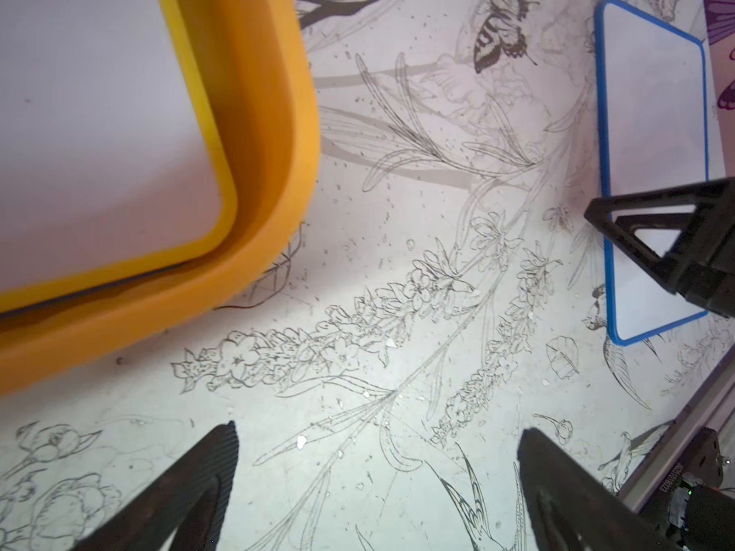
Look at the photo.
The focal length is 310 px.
the surface at (324,150) distance from viewpoint: 16.9 cm
further back: the surface at (708,195) or the surface at (648,113): The surface at (648,113)
less depth (the surface at (71,113) vs the surface at (443,21)): The surface at (71,113)
the surface at (720,109) depth value: 40.2 cm
the surface at (382,126) depth value: 18.2 cm
dist the surface at (708,195) to the surface at (324,150): 22.6 cm
